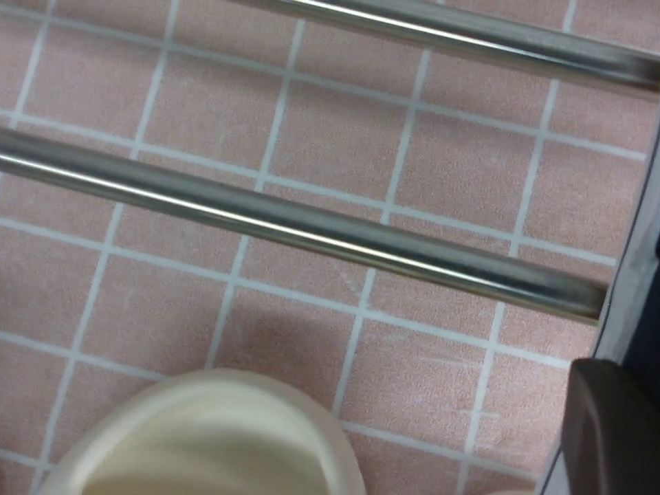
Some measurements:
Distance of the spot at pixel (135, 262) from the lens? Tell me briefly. I'd estimate 237 mm.
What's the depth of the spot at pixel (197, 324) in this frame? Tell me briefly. Approximately 231 mm.
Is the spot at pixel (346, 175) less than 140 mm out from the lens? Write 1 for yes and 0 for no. 0
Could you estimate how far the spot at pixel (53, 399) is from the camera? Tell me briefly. Approximately 232 mm.
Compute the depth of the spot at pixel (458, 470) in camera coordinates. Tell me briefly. Somewhere near 212 mm.
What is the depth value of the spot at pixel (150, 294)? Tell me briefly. 234 mm or so.
